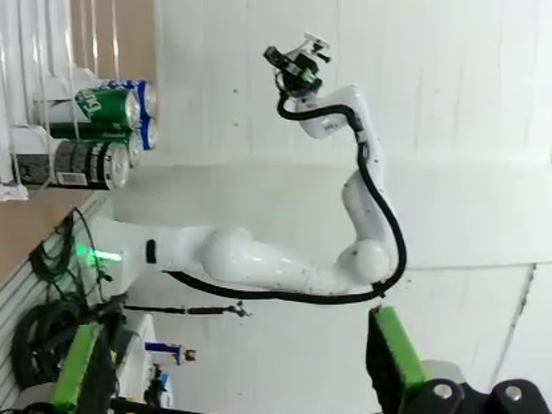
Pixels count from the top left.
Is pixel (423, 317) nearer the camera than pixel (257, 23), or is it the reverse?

pixel (257, 23)

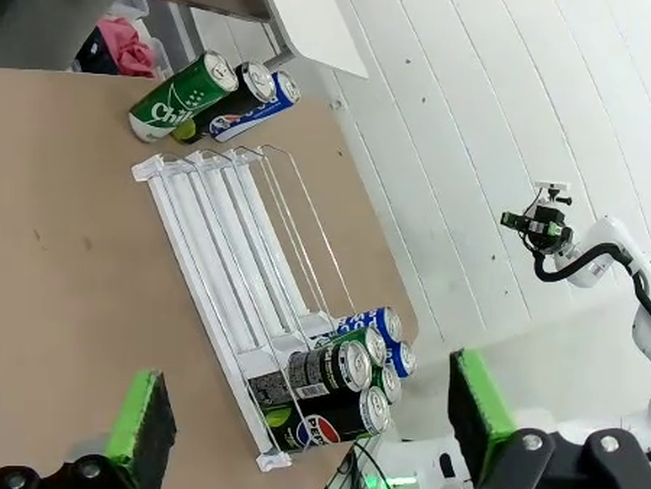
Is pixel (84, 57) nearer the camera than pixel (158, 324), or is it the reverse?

pixel (158, 324)

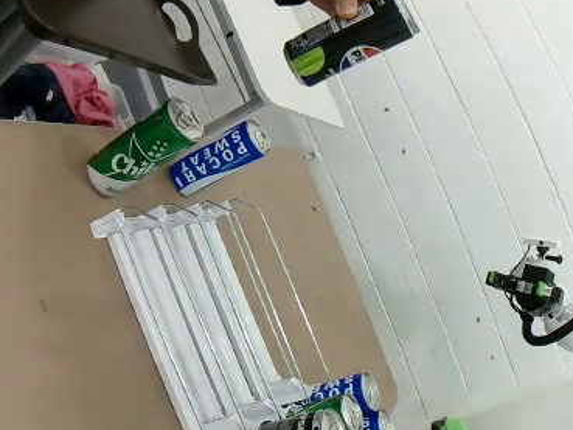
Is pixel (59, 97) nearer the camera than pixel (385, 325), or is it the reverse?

pixel (59, 97)

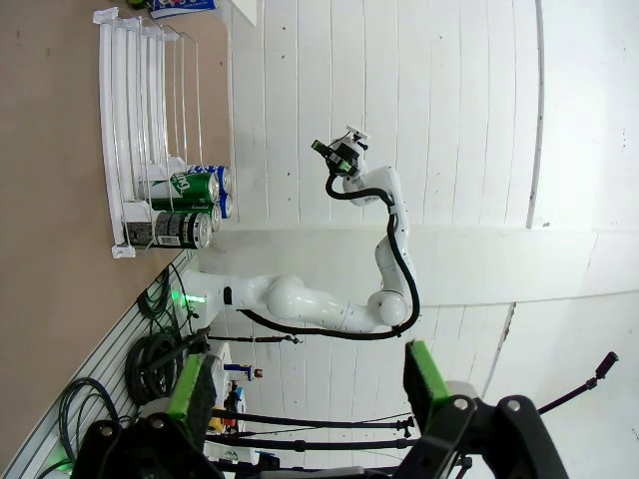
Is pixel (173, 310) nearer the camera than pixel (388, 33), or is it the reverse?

pixel (173, 310)

